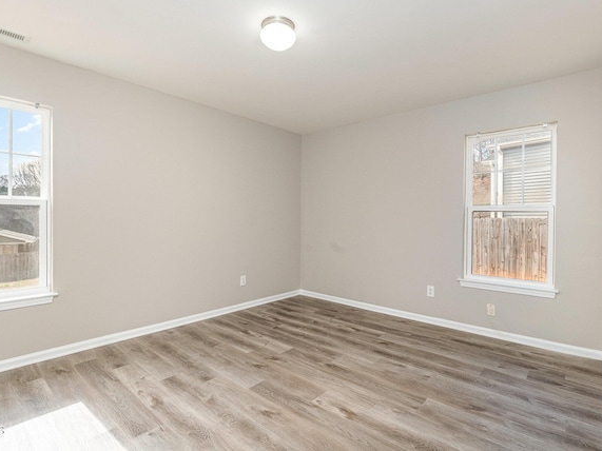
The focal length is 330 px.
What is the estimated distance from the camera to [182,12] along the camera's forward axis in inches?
84.7

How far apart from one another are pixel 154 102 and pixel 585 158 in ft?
13.7

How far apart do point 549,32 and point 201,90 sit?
120 inches

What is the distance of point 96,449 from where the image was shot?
175 centimetres

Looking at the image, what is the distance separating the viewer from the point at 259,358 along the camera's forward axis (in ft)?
9.39

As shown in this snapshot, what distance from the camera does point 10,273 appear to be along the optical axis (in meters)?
2.74

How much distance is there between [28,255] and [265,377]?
2.25 m

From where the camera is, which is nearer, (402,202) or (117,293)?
(117,293)

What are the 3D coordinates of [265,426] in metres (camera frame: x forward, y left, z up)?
(1.95, 0.21, -1.20)

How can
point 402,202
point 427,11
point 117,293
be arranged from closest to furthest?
point 427,11
point 117,293
point 402,202

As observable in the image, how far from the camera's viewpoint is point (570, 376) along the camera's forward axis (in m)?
2.49

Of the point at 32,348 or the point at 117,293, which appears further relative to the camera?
the point at 117,293

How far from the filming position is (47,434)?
1.87 m

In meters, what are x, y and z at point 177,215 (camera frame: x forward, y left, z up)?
(3.68, 1.38, 0.11)

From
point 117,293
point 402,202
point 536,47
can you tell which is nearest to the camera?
point 536,47

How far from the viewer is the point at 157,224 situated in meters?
3.53

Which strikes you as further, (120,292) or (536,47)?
(120,292)

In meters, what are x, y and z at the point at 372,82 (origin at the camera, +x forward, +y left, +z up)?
(3.16, -0.70, 1.39)

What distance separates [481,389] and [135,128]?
3.82 metres

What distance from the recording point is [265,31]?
2.22 metres

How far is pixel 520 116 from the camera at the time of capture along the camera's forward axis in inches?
125

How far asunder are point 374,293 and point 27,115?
406 cm

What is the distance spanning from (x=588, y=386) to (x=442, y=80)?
2777 millimetres
